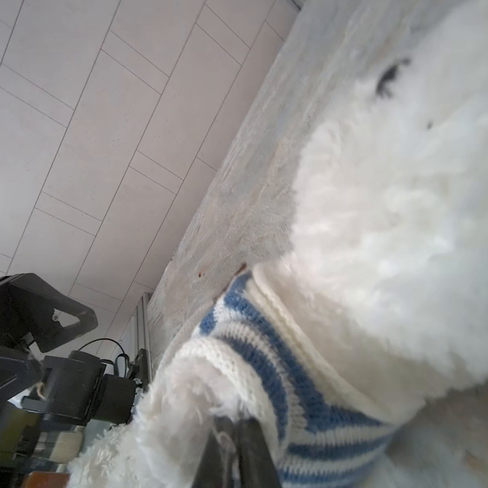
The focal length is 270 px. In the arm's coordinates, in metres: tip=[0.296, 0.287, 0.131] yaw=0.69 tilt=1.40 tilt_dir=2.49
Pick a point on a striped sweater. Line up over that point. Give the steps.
Striped sweater: pixel (332, 436)
Spot straight below the gripper: (398, 470)
Gap right in the image ≈ 0.015 m (measured parallel to the ground, though from here the point appears left of the landing spot)
Gap up in the image ≈ -0.002 m
Image right, in the arm's axes = (cos(yaw), sin(yaw)) = (cos(0.69), sin(0.69)) = (0.771, 0.637)
Image up, in the arm's axes = (-sin(yaw), cos(yaw)) = (-0.637, 0.771)
Move = gap right * image right + gap up * image up = 0.015 * (0.771, 0.637) + (-0.002) * (-0.637, 0.771) = (0.013, 0.008) m
New position = tip + move = (0.296, 0.287) + (0.013, 0.008) = (0.309, 0.295) m
Length of the move = sqrt(0.013^2 + 0.008^2) = 0.015 m
Already lined up (within 0.02 m)? 0.015 < 0.02, so yes
